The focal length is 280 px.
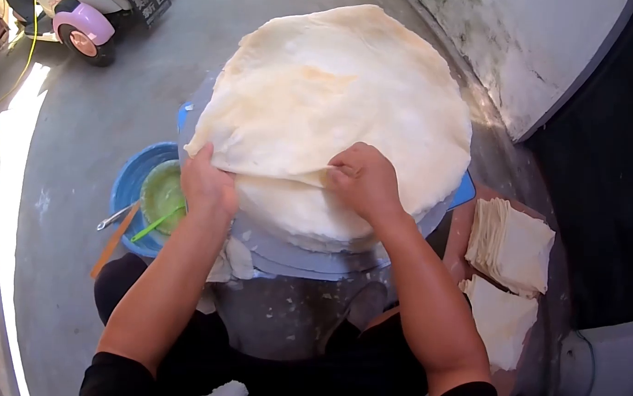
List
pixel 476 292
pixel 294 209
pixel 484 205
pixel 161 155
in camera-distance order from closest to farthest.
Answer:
pixel 294 209
pixel 476 292
pixel 484 205
pixel 161 155

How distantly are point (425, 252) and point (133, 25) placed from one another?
1467mm

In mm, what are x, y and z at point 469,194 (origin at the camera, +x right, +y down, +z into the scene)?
(342, 1, 565)

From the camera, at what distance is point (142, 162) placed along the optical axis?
758 millimetres

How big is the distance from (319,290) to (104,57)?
1316 millimetres

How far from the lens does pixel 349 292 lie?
0.790 meters

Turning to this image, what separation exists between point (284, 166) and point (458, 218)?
0.528 m

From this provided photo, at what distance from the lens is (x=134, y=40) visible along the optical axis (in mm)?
1012

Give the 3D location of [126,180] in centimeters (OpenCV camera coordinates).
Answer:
(-57.7, -3.9, 72.4)

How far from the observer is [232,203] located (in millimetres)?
370

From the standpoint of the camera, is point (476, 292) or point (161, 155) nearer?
point (476, 292)

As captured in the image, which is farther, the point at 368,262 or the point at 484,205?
the point at 484,205

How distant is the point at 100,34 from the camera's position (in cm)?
78.2

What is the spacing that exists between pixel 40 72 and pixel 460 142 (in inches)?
80.57

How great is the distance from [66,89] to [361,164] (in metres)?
1.510

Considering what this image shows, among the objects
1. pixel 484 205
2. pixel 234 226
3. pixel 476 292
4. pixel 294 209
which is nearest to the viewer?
pixel 294 209

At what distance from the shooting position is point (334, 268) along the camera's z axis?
1.628ft

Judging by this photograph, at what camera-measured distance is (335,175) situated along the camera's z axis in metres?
0.419

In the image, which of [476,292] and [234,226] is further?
[476,292]

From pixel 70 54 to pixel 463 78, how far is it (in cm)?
205.3

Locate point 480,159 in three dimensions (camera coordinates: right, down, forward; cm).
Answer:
(69.3, -13.5, 103.9)

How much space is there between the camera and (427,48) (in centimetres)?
52.2

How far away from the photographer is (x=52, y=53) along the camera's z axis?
0.921m
